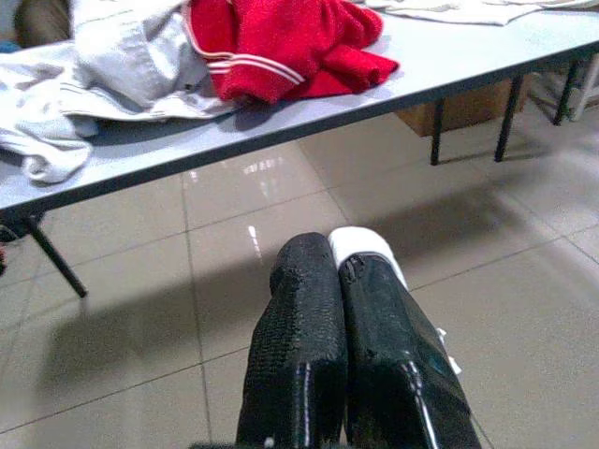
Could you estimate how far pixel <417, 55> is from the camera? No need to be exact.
47cm
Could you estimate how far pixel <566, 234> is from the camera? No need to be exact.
111cm
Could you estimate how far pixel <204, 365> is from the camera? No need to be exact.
99cm
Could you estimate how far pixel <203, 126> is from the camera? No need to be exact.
40cm
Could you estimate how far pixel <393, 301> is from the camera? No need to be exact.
7cm
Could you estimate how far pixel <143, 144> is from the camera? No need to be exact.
39cm
